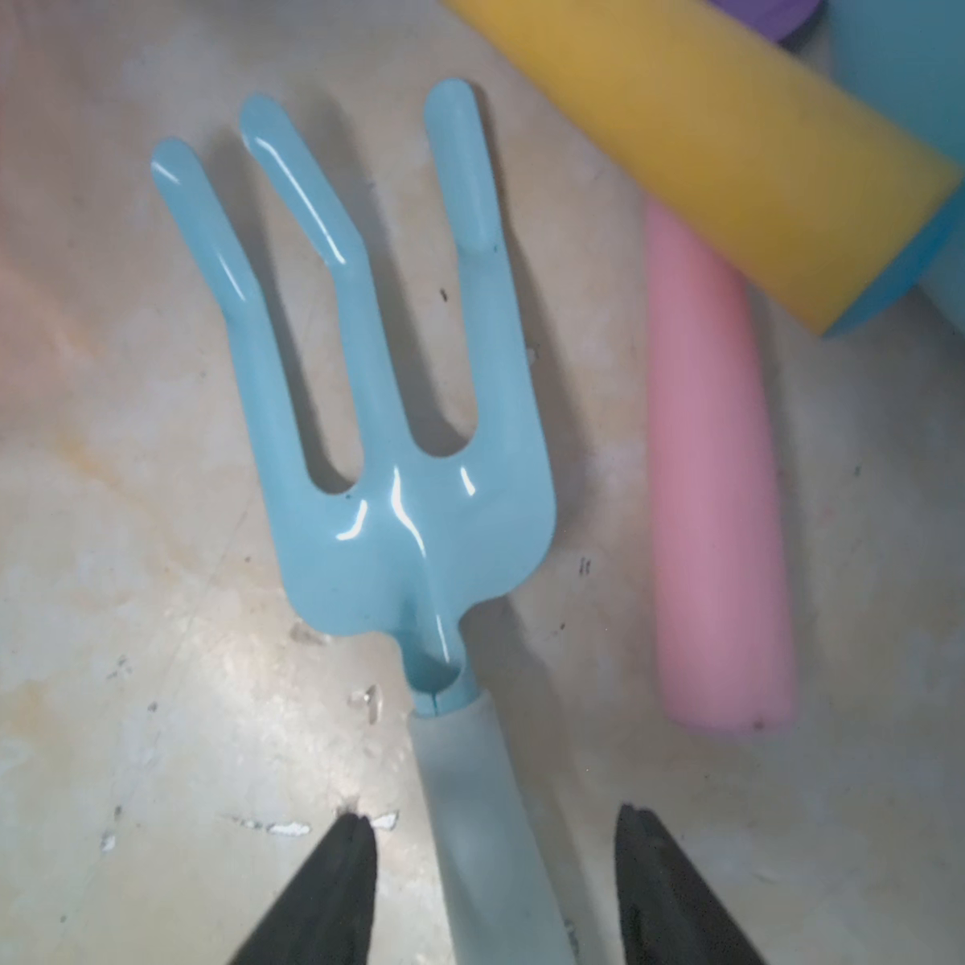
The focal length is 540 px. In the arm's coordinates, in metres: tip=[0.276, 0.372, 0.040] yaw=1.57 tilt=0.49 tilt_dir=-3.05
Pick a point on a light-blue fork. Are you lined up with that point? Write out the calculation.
Light-blue fork: at (404, 519)
Spot straight below the gripper: (505, 755)
Gap right in the picture ≈ -0.020 m
Gap up in the picture ≈ 0.049 m
Picture right, in the arm's axes = (cos(yaw), sin(yaw)) = (cos(1.57), sin(1.57)) = (0.001, 1.000)
Picture up, in the arm's axes = (-sin(yaw), cos(yaw)) = (-1.000, 0.001)
Move = gap right * picture right + gap up * picture up = -0.020 * (0.001, 1.000) + 0.049 * (-1.000, 0.001) = (-0.049, -0.020) m
New position = tip + move = (0.276, 0.372) + (-0.049, -0.020) = (0.227, 0.352) m
Distance to move = sqrt((-0.049)^2 + (-0.020)^2) = 0.053 m
Lined up (within 0.02 m)? 0.053 >= 0.02, so no
